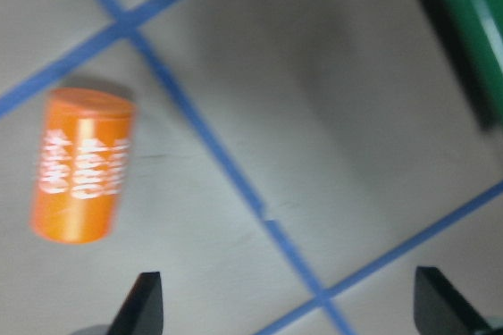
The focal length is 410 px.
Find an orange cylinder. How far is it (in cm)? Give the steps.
Pixel: (86, 141)
Endpoints: (71, 243), (93, 90)
Span in the image = √((93 − 71)² + (243 − 90)²) = 155 px
Physical span ≈ 9.0 cm
Depth = focal length × physical span ÷ span in the image = 410 × 9.0 ÷ 155 = 23.8 cm
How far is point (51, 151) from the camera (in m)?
0.224
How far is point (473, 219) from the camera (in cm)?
31.6
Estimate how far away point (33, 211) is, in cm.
27.1
